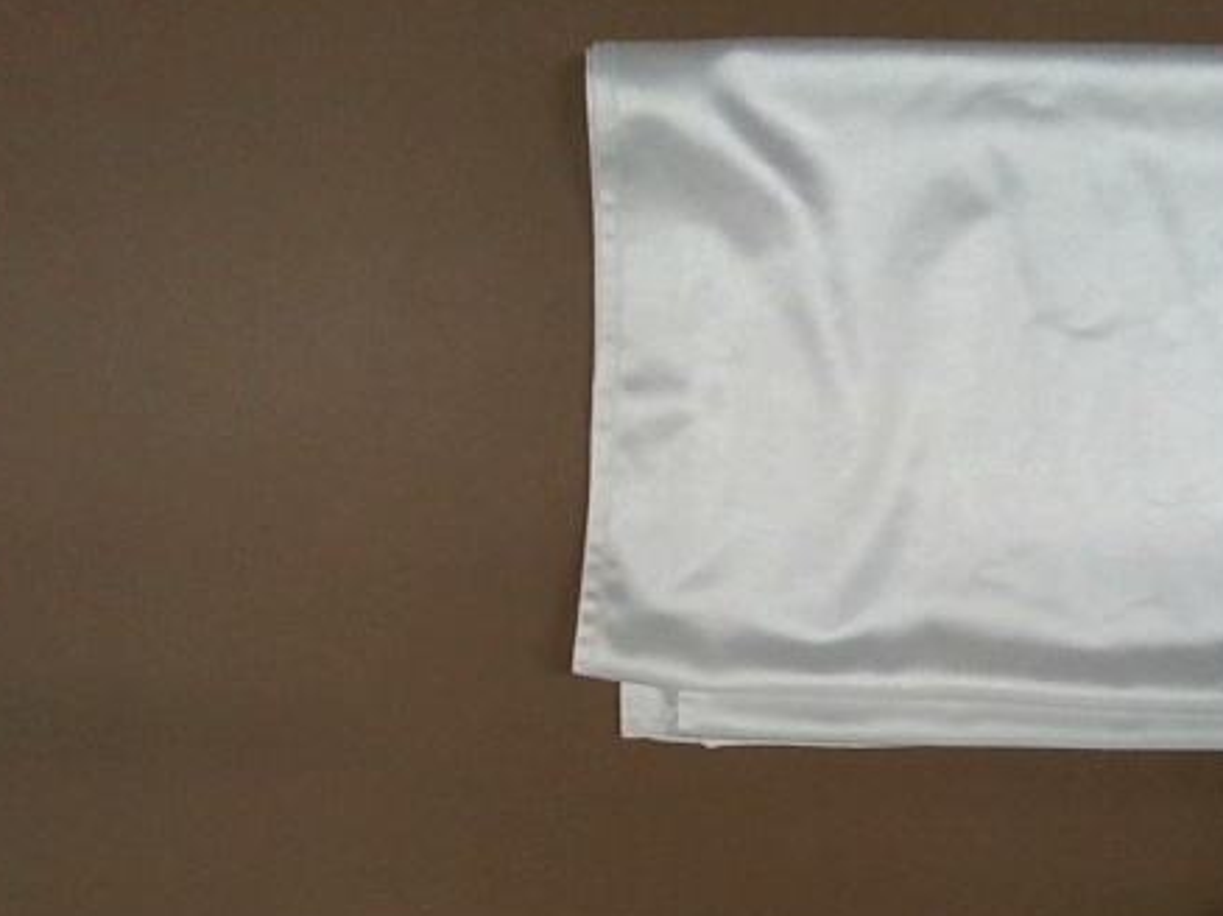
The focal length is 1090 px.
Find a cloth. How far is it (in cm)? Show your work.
Position in the image: (1062, 395)
Opposite edges: (1095, 744), (1103, 49)
Span in pixels = √((1103 − 1095)² + (744 − 49)²) = 695 px
Real span ≈ 35.0 cm
Distance = focal length × real span / span in pixels = 1090 × 35.0 / 695 = 54.9 cm
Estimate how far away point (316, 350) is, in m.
0.56
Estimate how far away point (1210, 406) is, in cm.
55.4
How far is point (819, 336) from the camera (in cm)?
54.9
